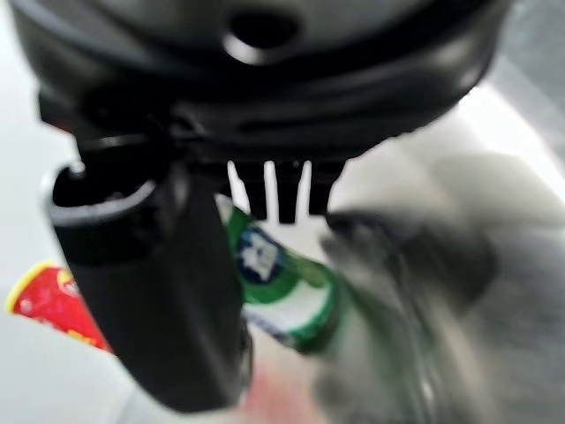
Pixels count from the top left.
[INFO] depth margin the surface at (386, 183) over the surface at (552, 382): 0.058 m.
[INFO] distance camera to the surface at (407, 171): 0.171 m.
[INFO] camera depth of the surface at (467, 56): 0.056 m.
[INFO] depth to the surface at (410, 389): 0.131 m.
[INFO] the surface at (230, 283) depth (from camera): 0.080 m.
